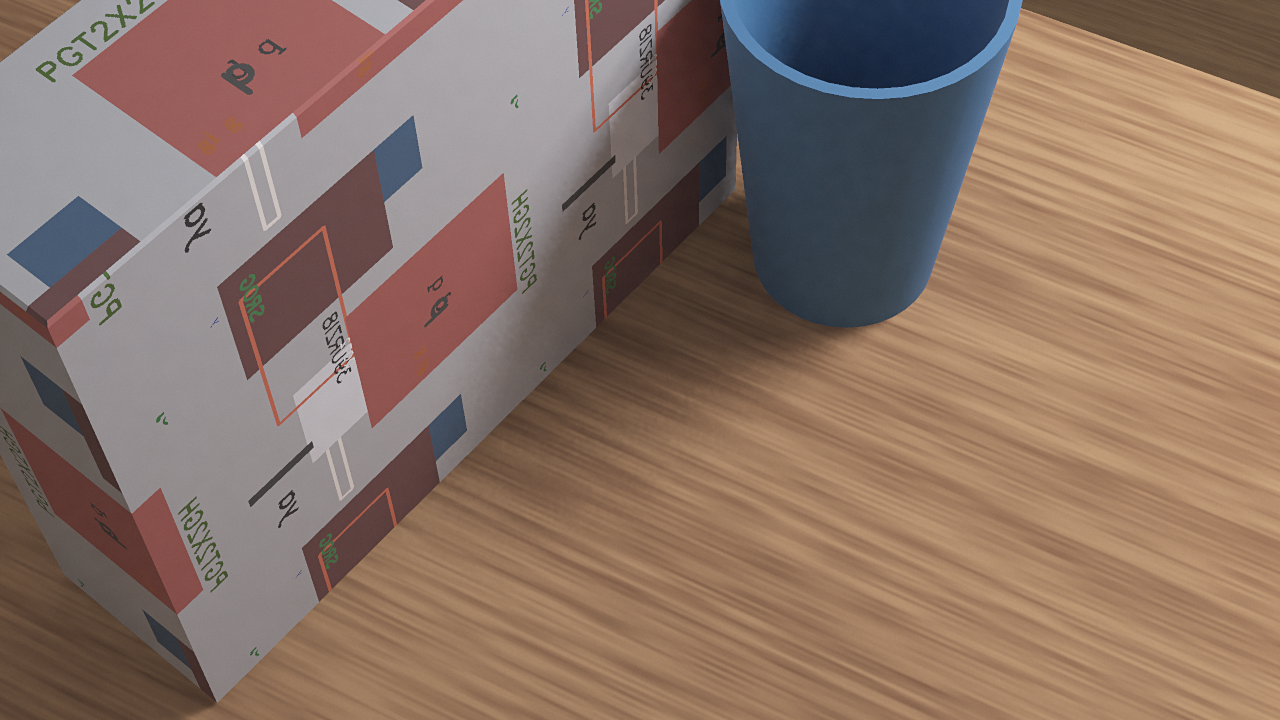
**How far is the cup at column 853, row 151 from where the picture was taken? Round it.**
48 cm

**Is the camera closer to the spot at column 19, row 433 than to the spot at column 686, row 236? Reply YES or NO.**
YES

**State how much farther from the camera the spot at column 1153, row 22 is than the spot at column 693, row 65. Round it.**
108 cm

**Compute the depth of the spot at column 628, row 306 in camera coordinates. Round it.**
56 cm

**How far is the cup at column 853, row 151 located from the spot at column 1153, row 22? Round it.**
119 cm

